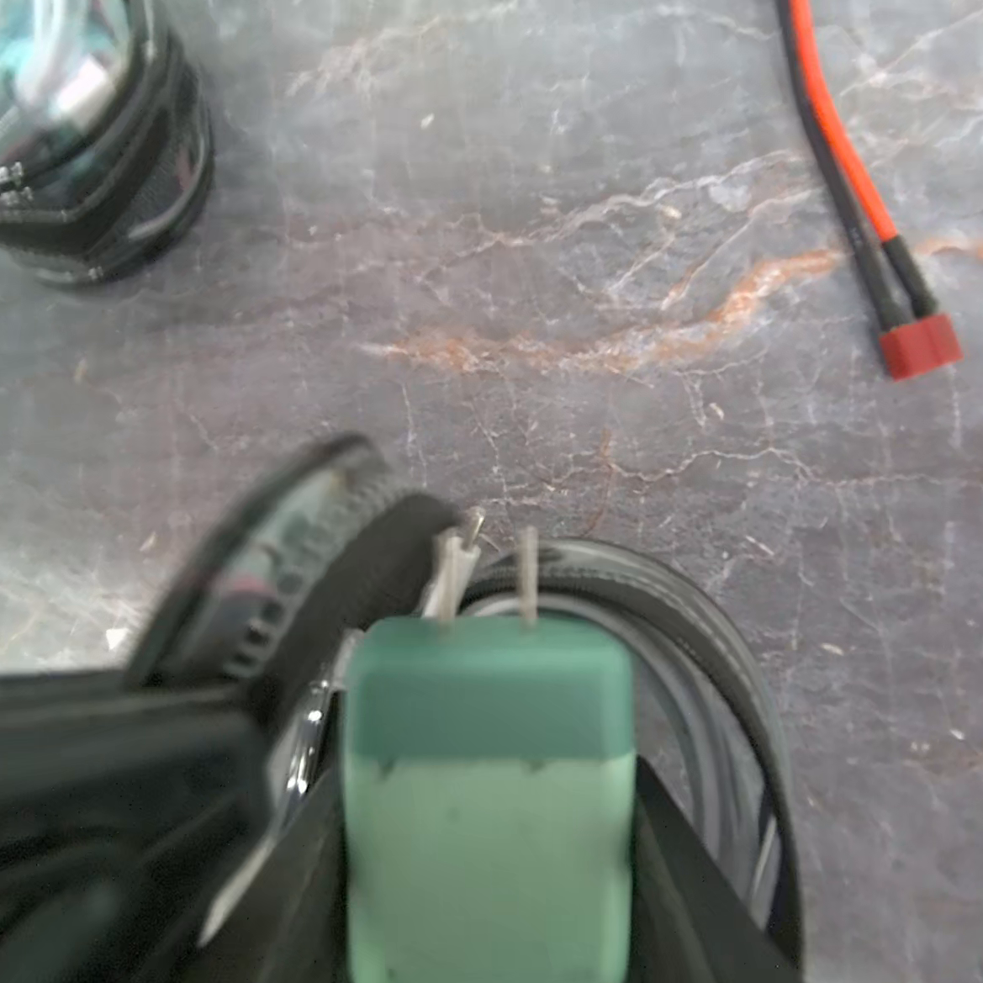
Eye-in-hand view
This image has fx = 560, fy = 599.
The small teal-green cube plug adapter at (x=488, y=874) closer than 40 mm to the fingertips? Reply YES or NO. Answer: YES
